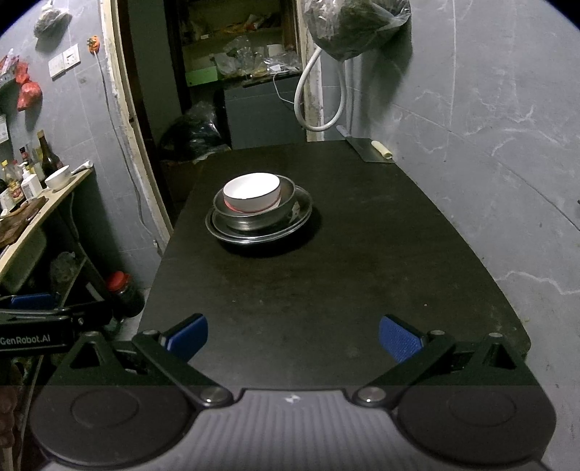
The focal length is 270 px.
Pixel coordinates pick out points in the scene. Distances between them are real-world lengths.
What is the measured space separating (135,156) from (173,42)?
1445 millimetres

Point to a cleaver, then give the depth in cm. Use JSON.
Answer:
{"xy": [366, 149], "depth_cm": 66.4}

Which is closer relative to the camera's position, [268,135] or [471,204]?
[471,204]

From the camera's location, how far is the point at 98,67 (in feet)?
2.08

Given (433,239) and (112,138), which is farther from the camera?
(112,138)

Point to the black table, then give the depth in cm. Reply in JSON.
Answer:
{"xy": [326, 283], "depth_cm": 32.7}

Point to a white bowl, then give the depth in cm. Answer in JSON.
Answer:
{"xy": [252, 191], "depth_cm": 36.8}

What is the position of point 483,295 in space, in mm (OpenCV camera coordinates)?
(251, 60, 281)

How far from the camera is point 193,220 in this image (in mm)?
464

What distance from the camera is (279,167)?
23.75 inches

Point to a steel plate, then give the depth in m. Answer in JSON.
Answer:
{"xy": [303, 214], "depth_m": 0.390}

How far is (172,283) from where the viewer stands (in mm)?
346

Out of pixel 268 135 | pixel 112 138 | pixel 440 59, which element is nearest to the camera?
pixel 440 59

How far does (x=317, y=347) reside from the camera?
0.850ft

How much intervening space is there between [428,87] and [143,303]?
152.5cm

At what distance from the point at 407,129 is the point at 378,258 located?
34.5 centimetres

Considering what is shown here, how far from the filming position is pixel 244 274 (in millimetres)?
350

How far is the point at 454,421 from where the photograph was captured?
39 millimetres

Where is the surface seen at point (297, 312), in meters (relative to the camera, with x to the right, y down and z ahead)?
(0.006, 0.071, 0.297)

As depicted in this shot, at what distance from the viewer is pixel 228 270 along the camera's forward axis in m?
0.36

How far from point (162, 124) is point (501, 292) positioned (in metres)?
2.19
